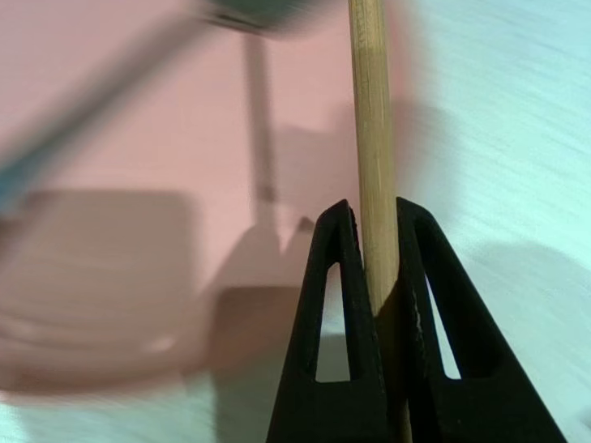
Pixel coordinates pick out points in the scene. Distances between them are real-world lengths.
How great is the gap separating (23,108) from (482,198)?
0.548 ft

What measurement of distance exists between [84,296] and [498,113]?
0.171 meters

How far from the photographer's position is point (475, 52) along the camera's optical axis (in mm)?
220

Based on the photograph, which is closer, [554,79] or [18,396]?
[18,396]

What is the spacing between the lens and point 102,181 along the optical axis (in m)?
0.180

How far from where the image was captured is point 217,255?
18.1cm

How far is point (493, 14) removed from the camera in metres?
0.225

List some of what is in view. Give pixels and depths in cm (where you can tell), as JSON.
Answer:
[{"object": "chopstick", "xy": [371, 114]}, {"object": "plate", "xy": [31, 70], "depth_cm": 18.2}]

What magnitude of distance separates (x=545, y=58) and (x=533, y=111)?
26 millimetres

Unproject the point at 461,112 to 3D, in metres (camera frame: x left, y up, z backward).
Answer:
(-0.068, 0.044, -0.212)

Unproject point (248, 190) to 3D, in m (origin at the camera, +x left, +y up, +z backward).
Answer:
(0.016, 0.010, -0.187)

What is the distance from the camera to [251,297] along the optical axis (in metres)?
0.179

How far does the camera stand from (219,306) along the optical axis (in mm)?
177

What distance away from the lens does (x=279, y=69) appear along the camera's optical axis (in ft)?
0.643

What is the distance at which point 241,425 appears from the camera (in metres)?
0.172

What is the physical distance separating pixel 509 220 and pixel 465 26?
85 mm

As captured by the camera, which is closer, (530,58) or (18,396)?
(18,396)
